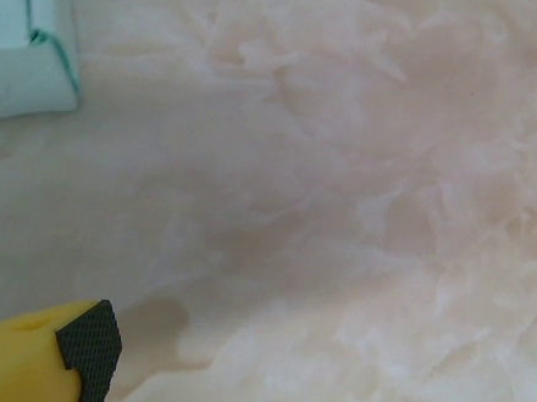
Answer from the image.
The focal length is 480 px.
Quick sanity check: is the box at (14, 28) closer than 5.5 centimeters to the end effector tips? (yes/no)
no

